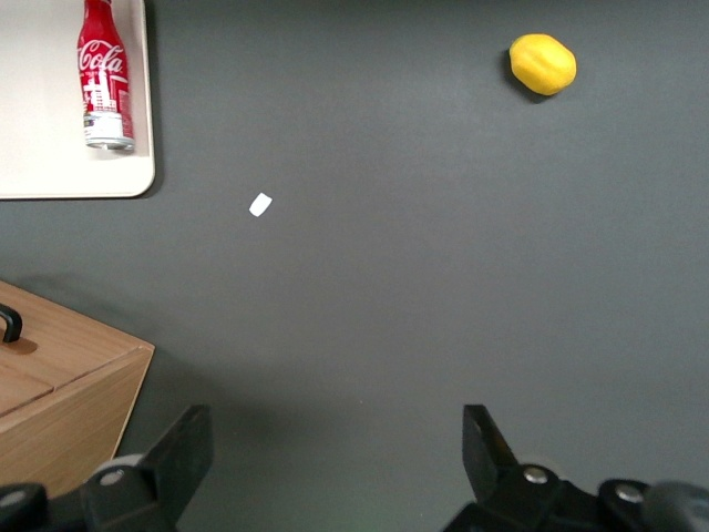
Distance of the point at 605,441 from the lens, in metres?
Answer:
0.576m from the camera.
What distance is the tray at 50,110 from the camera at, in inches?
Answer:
Approximately 21.4in.
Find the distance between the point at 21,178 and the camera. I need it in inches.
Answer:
Somewhere near 21.7in.
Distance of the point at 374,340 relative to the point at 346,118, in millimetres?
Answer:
Estimated: 289mm.
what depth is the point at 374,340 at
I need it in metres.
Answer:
Roughly 0.565m from the viewpoint.
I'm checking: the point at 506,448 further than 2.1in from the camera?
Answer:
Yes.
